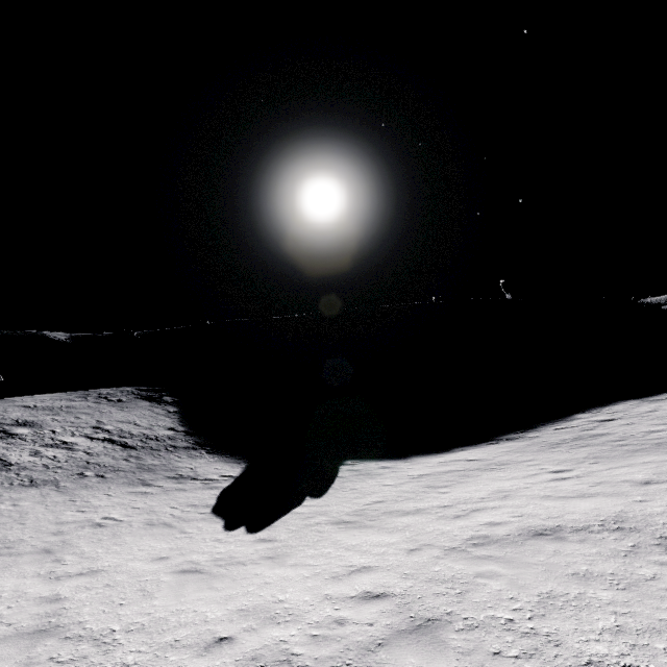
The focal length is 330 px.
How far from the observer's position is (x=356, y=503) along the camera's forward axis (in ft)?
37.1

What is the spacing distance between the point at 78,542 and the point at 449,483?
11.5 metres

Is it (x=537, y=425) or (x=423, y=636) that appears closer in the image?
(x=423, y=636)

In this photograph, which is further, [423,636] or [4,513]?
[4,513]

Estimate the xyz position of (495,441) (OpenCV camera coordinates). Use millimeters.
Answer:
(8572, 5706, 17641)

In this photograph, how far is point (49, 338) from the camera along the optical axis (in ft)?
249

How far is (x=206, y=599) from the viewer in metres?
5.93

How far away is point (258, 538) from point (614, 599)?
24.5 feet

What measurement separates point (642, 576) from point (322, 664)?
4991 millimetres

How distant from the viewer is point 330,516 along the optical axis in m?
10.3

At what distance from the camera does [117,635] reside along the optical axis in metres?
5.01

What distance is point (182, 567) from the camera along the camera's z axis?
732cm

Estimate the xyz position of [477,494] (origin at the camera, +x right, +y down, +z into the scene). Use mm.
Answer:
(4534, 5058, 10477)

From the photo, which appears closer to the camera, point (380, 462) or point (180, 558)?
point (180, 558)

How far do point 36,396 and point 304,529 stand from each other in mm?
37390

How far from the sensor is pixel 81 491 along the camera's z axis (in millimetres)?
13328

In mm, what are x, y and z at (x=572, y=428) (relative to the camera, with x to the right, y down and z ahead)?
(12282, 4897, 17125)

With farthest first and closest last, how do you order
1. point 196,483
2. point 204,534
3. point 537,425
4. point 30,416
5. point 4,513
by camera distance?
point 30,416
point 537,425
point 196,483
point 4,513
point 204,534

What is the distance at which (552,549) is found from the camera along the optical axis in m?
6.36

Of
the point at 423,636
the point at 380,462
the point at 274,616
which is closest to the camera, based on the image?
the point at 423,636

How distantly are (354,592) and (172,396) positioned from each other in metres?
32.8

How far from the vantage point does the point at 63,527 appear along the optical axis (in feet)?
32.0

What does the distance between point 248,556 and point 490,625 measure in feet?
17.9
